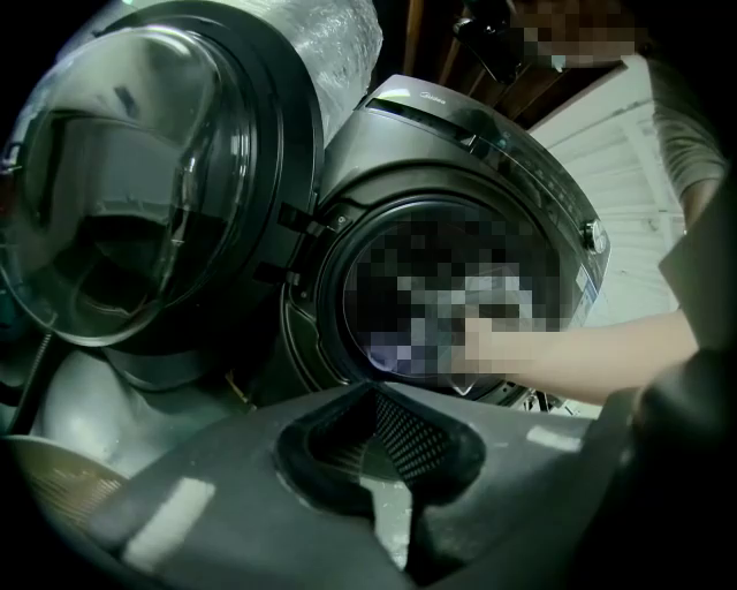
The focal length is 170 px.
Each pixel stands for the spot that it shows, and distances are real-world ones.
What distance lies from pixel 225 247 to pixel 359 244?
176mm

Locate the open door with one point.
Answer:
(126, 195)

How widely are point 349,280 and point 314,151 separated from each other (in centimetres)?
18.4

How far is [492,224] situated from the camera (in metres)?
0.207

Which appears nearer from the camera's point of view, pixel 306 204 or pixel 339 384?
pixel 306 204

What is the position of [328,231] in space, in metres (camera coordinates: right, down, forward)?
(-0.062, -0.101, 0.249)

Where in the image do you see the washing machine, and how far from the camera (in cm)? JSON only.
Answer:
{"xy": [461, 151], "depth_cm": 18.8}

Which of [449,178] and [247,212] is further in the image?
[449,178]

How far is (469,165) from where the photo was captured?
0.623 ft

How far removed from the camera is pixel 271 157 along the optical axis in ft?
0.447

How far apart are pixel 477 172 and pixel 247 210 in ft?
0.972

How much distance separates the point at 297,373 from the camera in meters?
0.309

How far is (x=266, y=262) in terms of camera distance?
0.665 ft

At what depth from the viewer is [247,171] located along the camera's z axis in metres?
0.126

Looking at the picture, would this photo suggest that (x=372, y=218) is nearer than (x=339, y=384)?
Yes

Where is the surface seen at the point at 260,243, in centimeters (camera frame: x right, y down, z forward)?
(-13.0, -6.5, 18.3)

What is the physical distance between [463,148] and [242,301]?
0.384 meters

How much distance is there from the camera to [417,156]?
19.9cm

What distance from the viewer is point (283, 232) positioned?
0.195m
